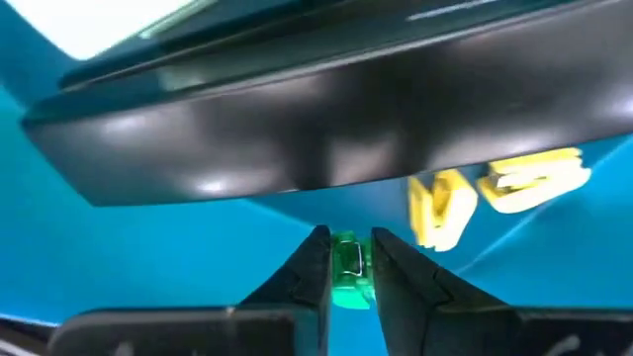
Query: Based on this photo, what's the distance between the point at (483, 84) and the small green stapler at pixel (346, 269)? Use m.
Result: Approximately 0.066 meters.
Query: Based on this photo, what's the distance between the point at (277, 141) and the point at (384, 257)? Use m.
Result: Approximately 0.041 meters.
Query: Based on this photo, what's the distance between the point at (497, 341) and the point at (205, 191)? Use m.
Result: Approximately 0.071 meters.
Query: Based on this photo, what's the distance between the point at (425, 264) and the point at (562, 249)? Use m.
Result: Approximately 0.119 meters.
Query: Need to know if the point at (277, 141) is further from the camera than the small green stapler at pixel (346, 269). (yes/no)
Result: No.
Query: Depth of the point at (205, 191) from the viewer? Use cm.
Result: Approximately 8.5 centimeters.
